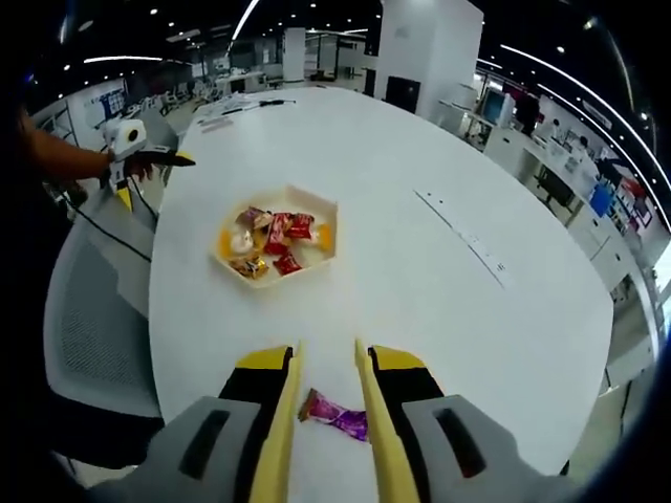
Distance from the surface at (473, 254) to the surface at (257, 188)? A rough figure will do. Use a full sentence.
The Euclidean distance from the surface at (257, 188) to the surface at (473, 254) measures 47 cm.
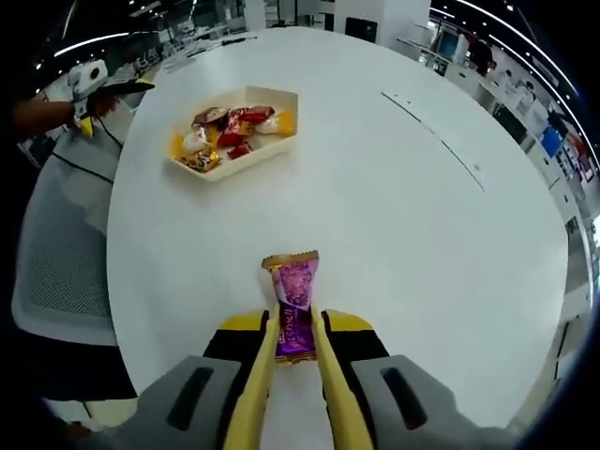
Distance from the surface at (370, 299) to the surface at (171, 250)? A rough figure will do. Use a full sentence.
The Euclidean distance from the surface at (171, 250) to the surface at (370, 299) measures 21 cm.
